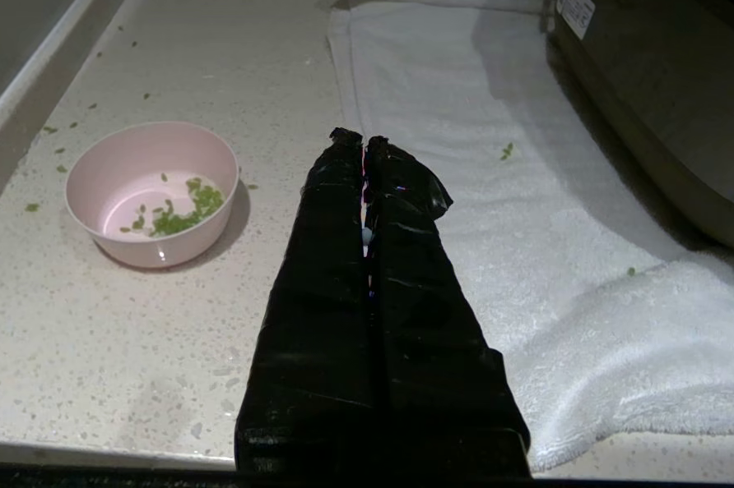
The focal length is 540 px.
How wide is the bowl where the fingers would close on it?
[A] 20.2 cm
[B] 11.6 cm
B
